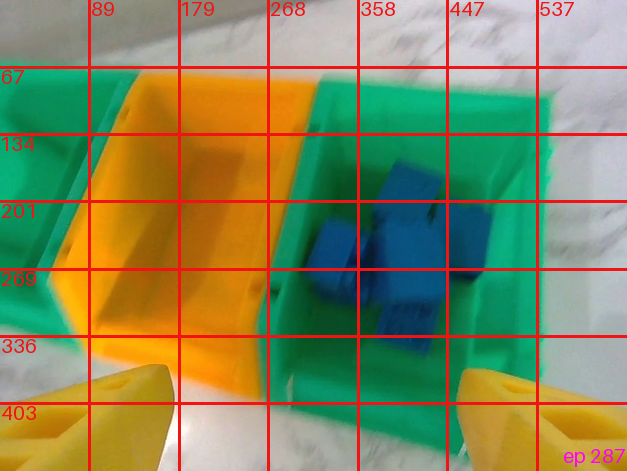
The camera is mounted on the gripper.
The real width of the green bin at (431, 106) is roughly 0.120m.
